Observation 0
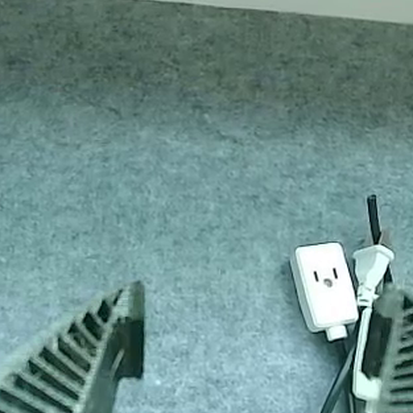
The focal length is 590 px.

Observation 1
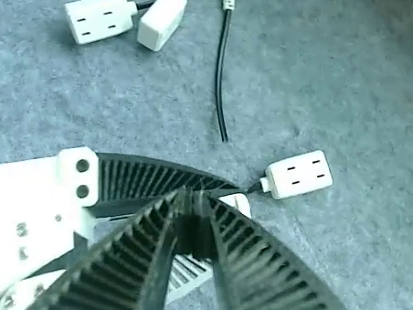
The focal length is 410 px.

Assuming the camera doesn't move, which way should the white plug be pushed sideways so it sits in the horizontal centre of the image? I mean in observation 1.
Left.
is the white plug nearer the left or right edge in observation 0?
Right.
